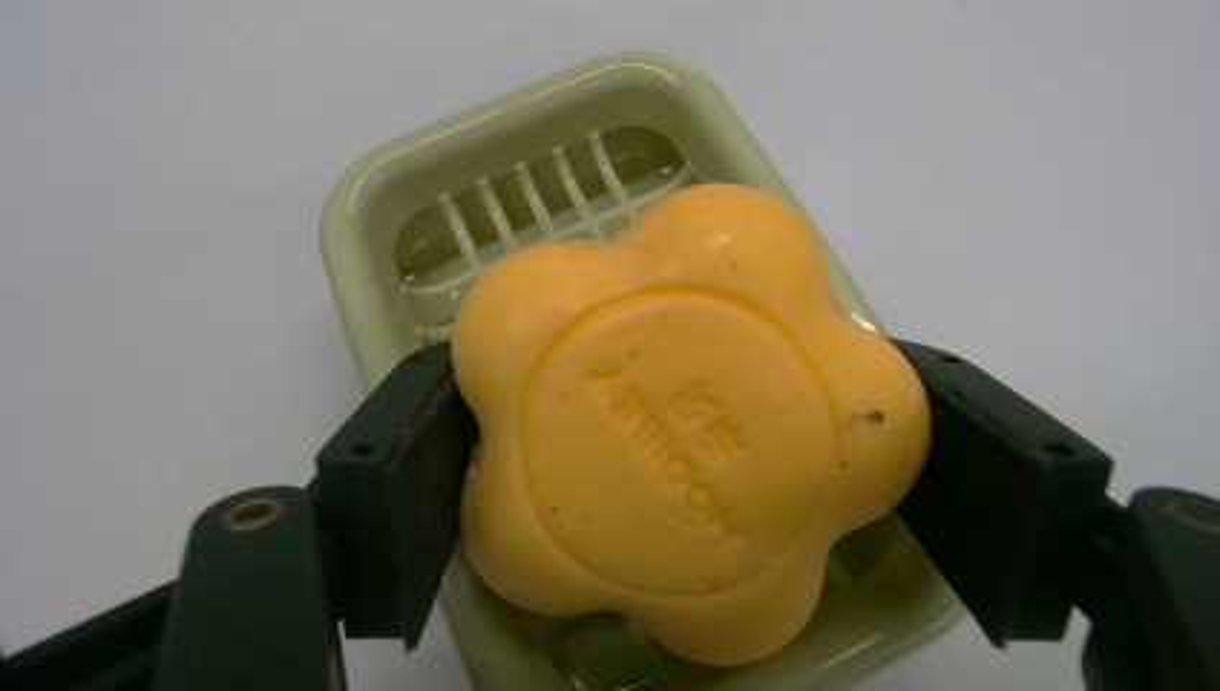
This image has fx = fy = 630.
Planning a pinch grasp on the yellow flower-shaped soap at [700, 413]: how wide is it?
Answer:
approximately 2.1 inches
